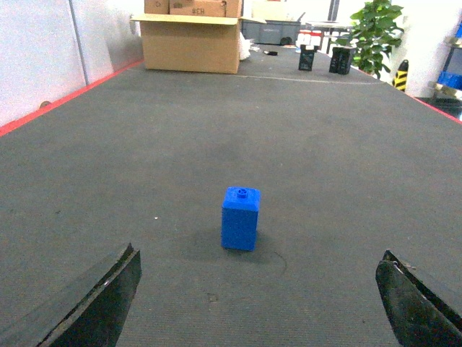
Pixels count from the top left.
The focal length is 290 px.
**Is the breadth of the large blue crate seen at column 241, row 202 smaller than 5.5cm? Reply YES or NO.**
YES

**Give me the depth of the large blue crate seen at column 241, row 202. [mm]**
353mm

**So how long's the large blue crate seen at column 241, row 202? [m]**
0.082m

